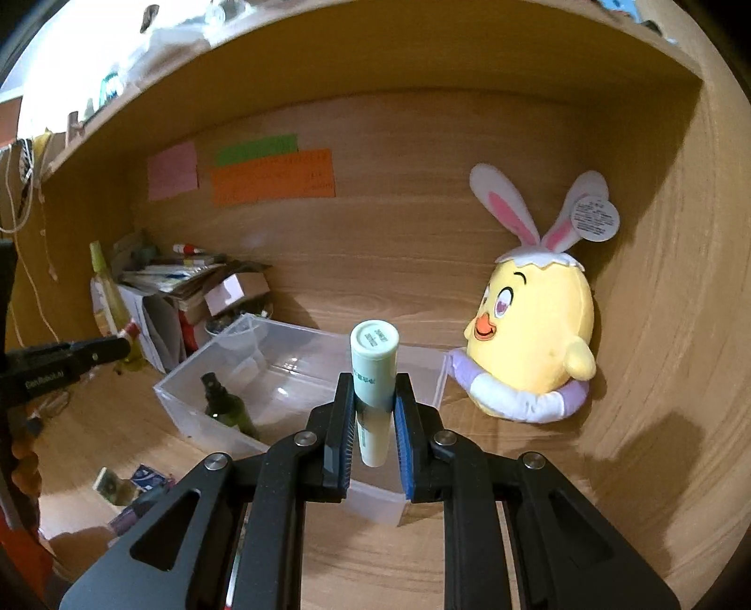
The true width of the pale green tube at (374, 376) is 0.014 m.
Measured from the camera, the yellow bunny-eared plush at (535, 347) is 0.214 m away.
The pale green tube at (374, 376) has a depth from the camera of 0.094 m.
